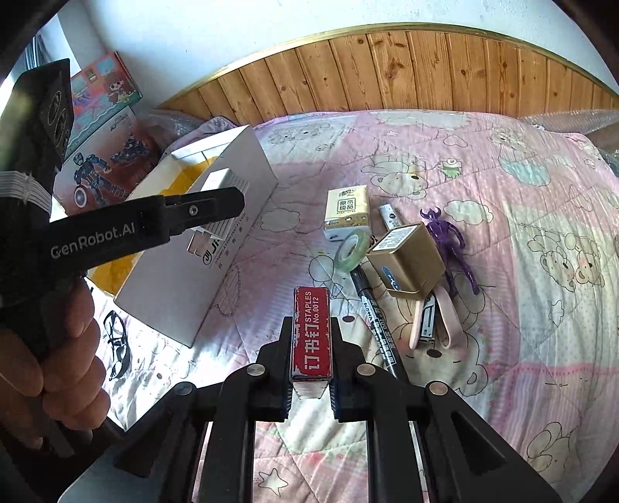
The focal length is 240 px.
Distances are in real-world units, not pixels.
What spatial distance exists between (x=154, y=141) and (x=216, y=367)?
36.25 inches

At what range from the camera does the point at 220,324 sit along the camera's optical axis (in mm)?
264

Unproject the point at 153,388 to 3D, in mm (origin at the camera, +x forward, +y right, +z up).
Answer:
(233, -206, -167)

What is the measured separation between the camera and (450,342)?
16.1 centimetres

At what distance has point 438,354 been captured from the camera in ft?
0.572

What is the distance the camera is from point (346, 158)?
0.388m

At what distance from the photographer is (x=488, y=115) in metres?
0.364

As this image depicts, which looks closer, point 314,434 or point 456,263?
point 314,434

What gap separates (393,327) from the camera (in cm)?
20.4

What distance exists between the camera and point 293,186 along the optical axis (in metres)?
0.383

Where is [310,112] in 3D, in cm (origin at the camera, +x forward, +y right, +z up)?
(57.0, 0.5, 41.7)

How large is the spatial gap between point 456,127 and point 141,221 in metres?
0.540

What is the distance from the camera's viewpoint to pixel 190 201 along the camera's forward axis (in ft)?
0.359

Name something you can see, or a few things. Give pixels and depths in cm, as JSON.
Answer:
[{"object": "black marker pen", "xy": [377, 329], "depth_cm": 19.6}, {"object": "small white tube", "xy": [391, 217], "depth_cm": 26.9}, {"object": "cream tissue pack", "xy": [346, 211], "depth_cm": 27.3}, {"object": "pink stapler", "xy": [431, 323], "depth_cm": 17.7}, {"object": "pale green tape roll", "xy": [351, 252], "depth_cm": 23.9}, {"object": "gold square tin", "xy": [406, 263], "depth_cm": 17.7}]

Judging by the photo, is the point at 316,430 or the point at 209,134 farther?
the point at 209,134

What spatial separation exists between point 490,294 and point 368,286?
5.10 inches

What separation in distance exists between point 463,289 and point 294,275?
0.185 metres

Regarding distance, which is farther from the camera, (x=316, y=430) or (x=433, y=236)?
(x=433, y=236)
